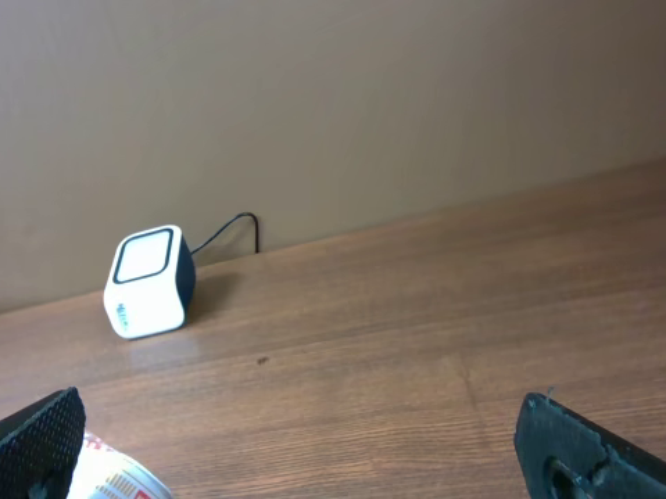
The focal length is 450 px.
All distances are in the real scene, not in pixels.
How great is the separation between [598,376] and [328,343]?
21.3cm

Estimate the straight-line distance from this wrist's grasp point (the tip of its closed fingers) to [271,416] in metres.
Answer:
0.28

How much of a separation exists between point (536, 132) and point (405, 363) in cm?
38.1

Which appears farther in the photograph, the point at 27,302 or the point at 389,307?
the point at 27,302

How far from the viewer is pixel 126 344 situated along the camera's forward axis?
503mm

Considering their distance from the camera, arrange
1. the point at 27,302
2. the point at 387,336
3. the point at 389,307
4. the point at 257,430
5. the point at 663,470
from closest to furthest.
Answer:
1. the point at 663,470
2. the point at 257,430
3. the point at 387,336
4. the point at 389,307
5. the point at 27,302

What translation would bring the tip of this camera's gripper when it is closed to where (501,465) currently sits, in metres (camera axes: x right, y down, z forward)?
(0.109, 0.096, 0.184)

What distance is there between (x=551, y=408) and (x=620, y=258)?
16.55 inches

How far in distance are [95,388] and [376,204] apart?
40.9cm

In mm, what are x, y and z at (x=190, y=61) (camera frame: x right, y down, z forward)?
(-174, -231, 538)

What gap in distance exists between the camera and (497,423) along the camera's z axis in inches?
12.07

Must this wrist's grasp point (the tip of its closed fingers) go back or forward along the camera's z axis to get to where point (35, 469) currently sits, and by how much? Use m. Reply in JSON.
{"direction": "back", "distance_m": 0.019}

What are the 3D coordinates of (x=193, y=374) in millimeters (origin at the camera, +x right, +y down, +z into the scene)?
(-134, 121, 424)

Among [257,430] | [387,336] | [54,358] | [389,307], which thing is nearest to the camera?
[257,430]

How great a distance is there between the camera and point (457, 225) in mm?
581

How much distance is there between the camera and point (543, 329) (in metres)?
0.38

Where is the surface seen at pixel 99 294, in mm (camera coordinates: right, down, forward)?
(-349, 67, 647)

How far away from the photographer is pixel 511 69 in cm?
55.7

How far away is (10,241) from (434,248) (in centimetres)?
60.8

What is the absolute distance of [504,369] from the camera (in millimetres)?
348

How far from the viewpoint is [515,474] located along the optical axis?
272 millimetres

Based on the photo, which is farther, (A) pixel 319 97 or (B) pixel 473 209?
(B) pixel 473 209

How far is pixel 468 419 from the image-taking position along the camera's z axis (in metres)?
0.31

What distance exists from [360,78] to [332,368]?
0.35 meters

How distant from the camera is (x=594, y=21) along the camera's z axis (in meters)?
0.54

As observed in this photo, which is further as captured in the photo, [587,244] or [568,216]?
[568,216]

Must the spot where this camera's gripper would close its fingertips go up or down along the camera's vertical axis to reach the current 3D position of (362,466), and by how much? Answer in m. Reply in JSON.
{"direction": "down", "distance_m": 0.109}
